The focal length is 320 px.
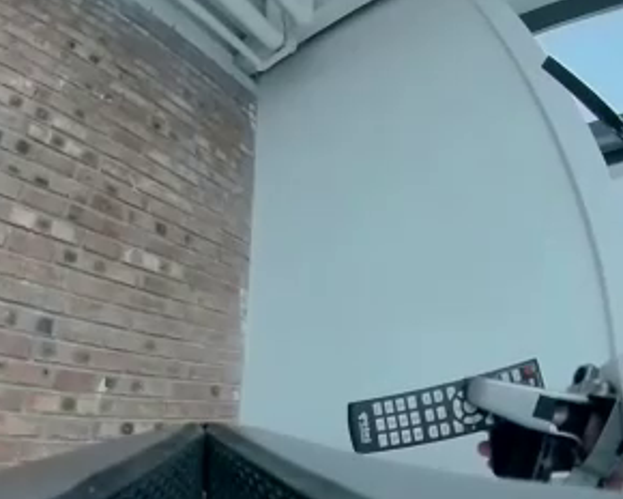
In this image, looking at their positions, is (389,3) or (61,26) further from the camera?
(389,3)

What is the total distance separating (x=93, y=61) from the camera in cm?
79.8

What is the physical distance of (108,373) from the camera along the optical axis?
66.7 centimetres

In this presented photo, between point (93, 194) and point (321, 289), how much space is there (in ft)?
2.474

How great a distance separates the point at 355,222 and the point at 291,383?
56.0cm

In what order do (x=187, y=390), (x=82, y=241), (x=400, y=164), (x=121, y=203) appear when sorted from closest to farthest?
(x=82, y=241), (x=121, y=203), (x=187, y=390), (x=400, y=164)

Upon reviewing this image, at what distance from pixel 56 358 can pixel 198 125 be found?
38.55 inches

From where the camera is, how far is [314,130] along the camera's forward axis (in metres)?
1.332

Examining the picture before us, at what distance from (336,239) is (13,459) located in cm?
109.1

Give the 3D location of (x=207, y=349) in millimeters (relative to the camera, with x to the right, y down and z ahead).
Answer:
(-323, 327, 979)

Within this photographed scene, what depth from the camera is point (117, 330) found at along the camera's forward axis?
0.712 m

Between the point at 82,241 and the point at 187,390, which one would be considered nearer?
the point at 82,241

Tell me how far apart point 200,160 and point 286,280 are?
1.799 ft

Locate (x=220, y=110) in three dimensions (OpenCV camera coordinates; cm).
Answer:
(-37.0, -61.4, 132.3)

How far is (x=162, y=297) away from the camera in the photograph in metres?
0.864

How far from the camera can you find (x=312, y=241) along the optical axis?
1.155 m

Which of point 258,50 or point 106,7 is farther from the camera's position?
point 258,50

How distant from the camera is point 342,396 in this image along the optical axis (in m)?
0.916

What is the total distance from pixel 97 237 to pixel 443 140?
1066 millimetres

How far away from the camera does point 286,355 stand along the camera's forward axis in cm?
104.8

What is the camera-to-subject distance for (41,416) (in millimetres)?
496

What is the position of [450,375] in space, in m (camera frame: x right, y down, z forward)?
(0.359, 0.305, 0.808)

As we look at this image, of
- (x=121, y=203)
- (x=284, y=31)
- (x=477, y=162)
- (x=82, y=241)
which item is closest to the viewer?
(x=82, y=241)
